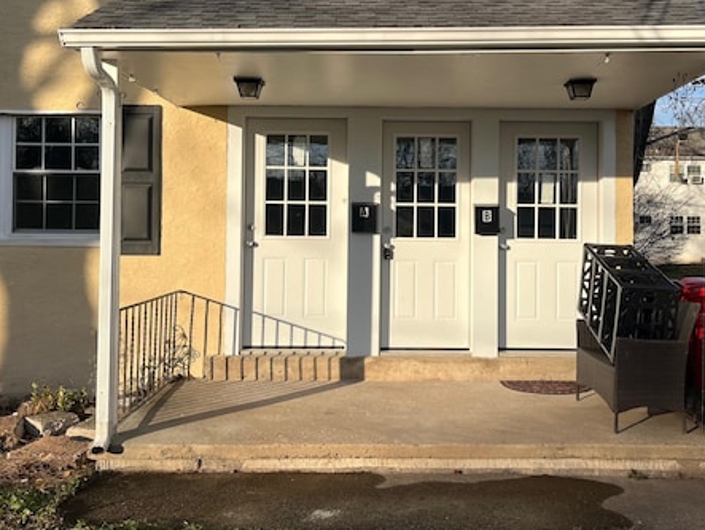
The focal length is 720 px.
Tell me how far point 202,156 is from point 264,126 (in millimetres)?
636

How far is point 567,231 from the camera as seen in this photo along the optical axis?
6.74 m

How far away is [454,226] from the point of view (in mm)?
6793

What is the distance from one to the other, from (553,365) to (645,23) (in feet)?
10.2

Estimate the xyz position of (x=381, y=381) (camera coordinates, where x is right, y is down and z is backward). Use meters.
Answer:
(0.26, 1.02, -6.44)

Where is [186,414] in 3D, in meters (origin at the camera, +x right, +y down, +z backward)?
(-1.21, 1.09, -5.51)

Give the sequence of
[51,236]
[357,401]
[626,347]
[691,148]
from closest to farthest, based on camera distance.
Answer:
[626,347] → [357,401] → [51,236] → [691,148]

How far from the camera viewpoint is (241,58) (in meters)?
4.97

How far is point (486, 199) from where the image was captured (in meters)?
6.64

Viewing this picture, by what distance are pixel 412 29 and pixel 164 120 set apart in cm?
303

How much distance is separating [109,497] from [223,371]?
7.06 ft

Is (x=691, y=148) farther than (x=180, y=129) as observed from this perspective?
Yes

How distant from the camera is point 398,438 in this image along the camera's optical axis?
16.0ft

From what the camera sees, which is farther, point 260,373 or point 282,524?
point 260,373

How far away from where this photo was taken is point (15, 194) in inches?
271

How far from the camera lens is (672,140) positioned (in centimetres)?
2947

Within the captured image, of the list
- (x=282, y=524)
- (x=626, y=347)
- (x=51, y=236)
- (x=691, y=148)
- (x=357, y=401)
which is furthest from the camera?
(x=691, y=148)

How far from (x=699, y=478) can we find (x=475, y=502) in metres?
1.56

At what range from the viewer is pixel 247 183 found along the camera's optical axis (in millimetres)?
6832

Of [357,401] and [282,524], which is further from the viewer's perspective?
[357,401]

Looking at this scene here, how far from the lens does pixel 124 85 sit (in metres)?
6.45

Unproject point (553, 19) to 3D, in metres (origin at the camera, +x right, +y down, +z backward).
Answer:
(1.33, -1.63, -4.65)

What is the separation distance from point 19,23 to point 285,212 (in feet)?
9.74
